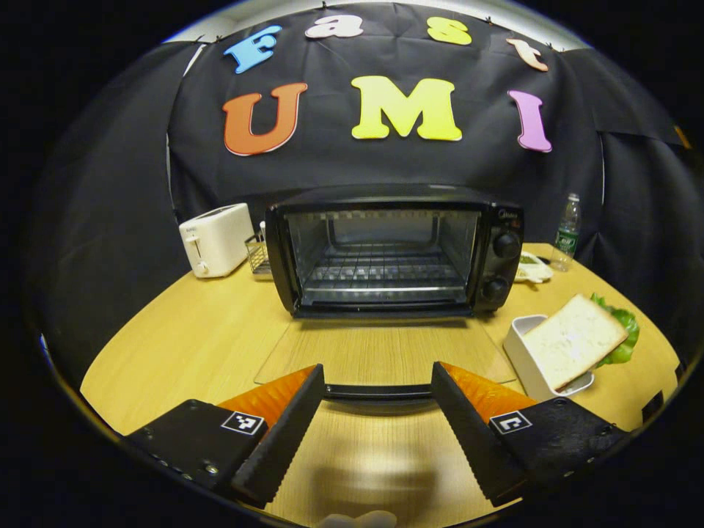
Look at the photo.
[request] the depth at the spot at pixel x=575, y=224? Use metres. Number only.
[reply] 0.33
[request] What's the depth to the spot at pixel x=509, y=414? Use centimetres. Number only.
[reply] 6
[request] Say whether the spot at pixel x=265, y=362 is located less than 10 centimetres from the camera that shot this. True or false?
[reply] false
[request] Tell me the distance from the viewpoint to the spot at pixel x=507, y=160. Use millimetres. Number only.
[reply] 546
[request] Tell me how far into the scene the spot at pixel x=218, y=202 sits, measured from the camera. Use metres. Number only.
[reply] 0.70
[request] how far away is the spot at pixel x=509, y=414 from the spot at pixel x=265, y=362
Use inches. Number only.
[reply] 11
